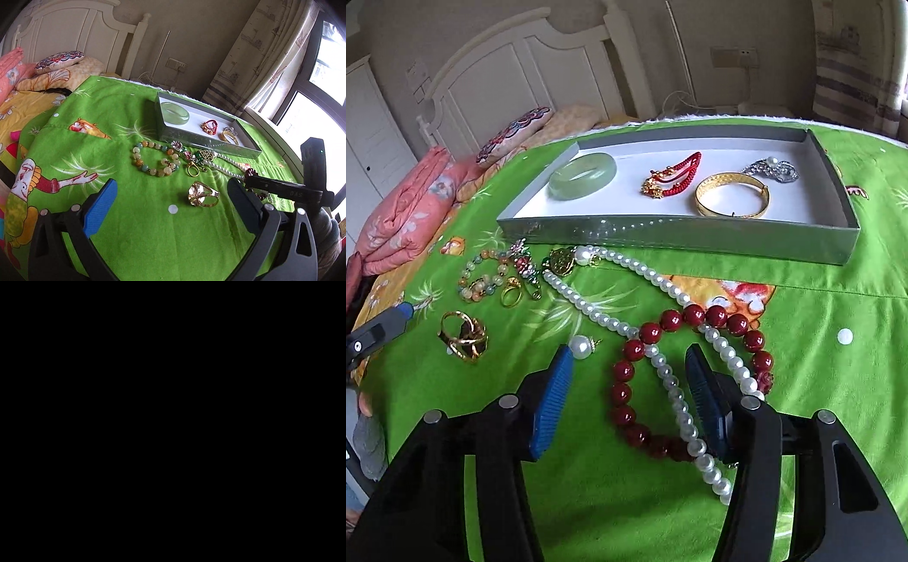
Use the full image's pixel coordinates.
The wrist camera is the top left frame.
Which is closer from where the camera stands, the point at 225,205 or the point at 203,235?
the point at 203,235

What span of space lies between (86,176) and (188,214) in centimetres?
12.8

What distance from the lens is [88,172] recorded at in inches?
5.16

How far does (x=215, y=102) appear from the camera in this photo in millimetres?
903

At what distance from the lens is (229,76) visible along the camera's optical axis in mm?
800

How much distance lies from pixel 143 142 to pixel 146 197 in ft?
0.286

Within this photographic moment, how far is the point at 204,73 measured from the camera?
1063 mm

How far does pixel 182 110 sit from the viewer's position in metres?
0.320

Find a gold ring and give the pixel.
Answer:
(203, 194)

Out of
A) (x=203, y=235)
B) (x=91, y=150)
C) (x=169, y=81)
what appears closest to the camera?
(x=203, y=235)

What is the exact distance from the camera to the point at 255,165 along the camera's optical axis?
0.301 m

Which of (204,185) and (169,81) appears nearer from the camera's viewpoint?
(204,185)

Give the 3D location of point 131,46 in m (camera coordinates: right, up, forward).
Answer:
(-0.305, 0.709, 0.764)

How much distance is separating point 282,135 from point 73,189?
34.22 inches

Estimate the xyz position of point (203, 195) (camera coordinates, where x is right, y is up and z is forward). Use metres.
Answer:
(0.036, -0.062, 0.142)

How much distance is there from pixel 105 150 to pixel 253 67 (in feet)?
3.224

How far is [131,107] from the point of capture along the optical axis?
0.278 meters

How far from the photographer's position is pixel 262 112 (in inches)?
32.32
